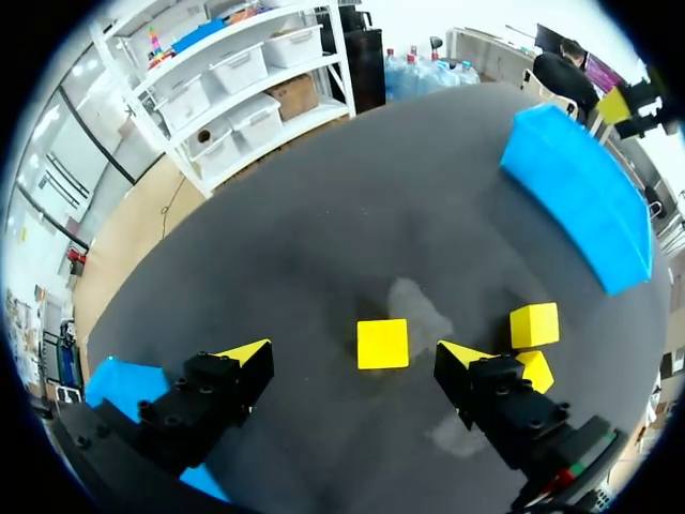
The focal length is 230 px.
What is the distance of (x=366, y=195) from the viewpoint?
212mm

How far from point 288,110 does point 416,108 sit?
4.247ft

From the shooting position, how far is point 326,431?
133 mm

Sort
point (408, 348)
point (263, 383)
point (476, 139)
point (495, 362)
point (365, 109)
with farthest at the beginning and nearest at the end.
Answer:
point (365, 109) > point (476, 139) > point (408, 348) > point (263, 383) > point (495, 362)

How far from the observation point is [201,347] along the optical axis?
167mm

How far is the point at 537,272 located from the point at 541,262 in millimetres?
13

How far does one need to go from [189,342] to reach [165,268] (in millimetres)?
110

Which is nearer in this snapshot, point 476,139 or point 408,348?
point 408,348

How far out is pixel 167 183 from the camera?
1488mm

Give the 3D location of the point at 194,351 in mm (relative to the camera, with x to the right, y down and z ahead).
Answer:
(-154, 87, 166)

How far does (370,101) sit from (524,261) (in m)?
1.71

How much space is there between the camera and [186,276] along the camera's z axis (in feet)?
0.66

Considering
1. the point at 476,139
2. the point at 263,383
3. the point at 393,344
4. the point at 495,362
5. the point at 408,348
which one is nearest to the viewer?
the point at 495,362

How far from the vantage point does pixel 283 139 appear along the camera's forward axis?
120.7 cm

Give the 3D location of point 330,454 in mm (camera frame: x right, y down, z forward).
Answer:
(-17, 146, 124)

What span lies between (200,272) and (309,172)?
0.532 ft

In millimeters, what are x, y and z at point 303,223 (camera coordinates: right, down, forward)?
(-47, -37, 207)

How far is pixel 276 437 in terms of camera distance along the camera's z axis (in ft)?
0.43

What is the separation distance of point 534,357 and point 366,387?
125 mm

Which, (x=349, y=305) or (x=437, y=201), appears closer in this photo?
(x=349, y=305)

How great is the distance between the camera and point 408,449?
12.0 centimetres

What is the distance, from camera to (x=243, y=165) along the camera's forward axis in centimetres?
118.0

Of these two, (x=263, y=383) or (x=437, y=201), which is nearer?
(x=263, y=383)
